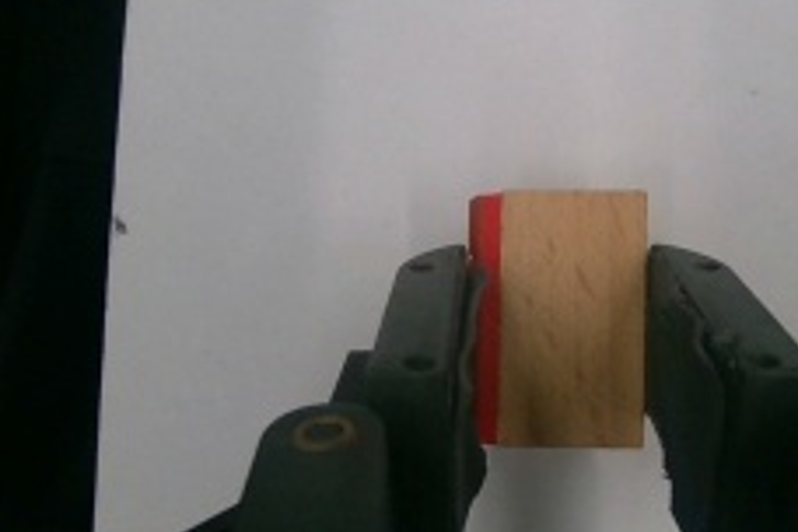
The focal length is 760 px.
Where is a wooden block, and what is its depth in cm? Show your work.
Pixel: (558, 316)
Edge pixels: (558, 190), (558, 446)
Apparent size = 446 - 190 = 256 px
Real size ≈ 3.1 cm
Distance from the camera = focal length · real size / apparent size = 760 · 3.1 / 256 = 9.2 cm
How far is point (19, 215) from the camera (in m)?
0.171
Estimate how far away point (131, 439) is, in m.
0.134
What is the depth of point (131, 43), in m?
0.140
